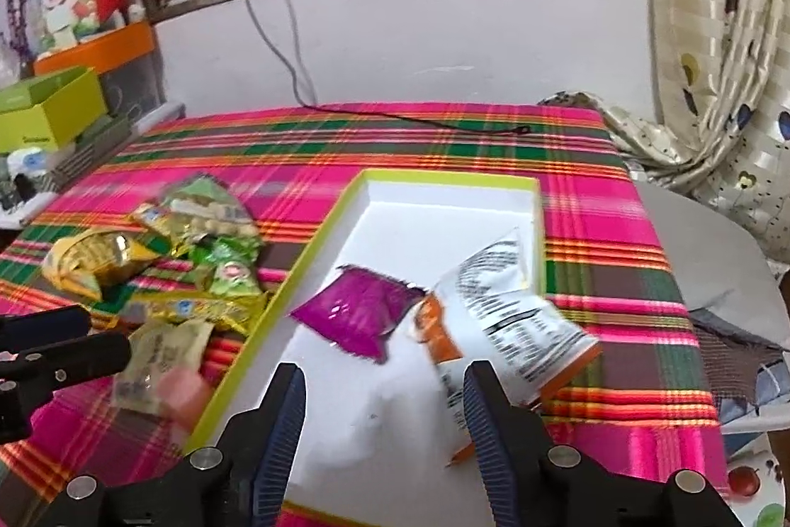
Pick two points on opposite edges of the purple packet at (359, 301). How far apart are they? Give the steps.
Physical size ≈ 5.1 cm
Edges: (333, 344), (377, 272)
Size in the image = sqrt((377 - 333)^2 + (344 - 272)^2) = 84 px
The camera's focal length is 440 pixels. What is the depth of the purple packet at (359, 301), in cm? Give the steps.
Depth = focal length * physical size / size in the image = 440 * 5.1 / 84 = 26.7 cm
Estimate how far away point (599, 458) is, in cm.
18.2
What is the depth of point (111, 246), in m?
0.32
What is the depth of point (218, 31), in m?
0.78
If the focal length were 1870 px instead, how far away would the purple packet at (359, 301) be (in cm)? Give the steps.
Depth = focal length * physical size / size in the image = 1870 * 5.1 / 84 = 113.5 cm
